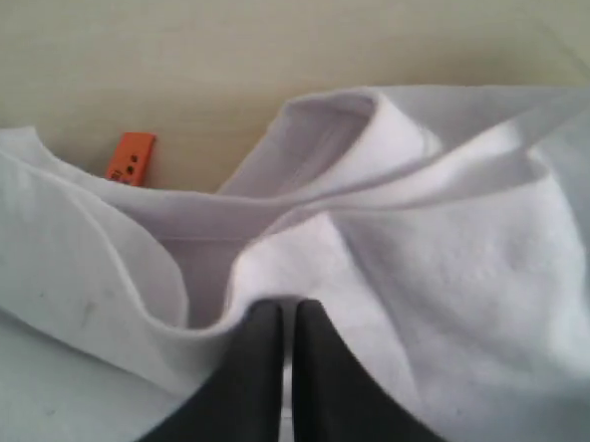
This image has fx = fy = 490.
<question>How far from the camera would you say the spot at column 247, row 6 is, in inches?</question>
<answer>The spot at column 247, row 6 sits about 6.9 inches away.</answer>
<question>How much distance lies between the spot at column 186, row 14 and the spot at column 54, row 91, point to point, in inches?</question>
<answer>Estimated: 2.6 inches.</answer>
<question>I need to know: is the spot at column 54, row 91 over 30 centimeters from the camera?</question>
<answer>No</answer>
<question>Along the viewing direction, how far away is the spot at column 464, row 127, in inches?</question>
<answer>Estimated at 5.6 inches.</answer>
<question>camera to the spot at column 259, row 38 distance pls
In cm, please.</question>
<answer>Looks like 17.2 centimeters.</answer>
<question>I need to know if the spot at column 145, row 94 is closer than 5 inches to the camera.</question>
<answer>No</answer>
